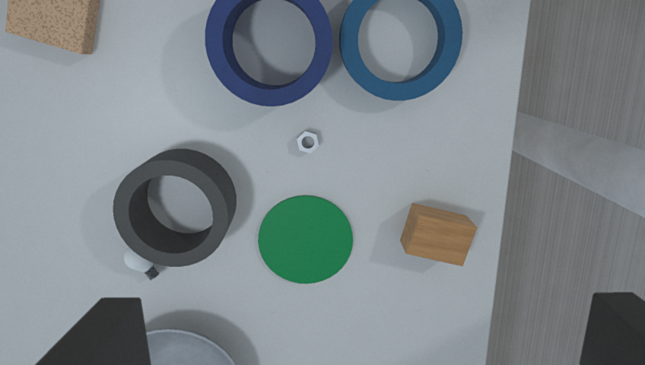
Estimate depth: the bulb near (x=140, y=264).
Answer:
44.3 cm.
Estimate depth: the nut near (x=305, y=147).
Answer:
42.9 cm.
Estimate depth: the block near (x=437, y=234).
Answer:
42.9 cm.
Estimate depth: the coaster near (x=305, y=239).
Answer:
46.1 cm.
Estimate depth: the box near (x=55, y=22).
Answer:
38.1 cm.
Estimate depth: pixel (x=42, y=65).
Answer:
41.1 cm.
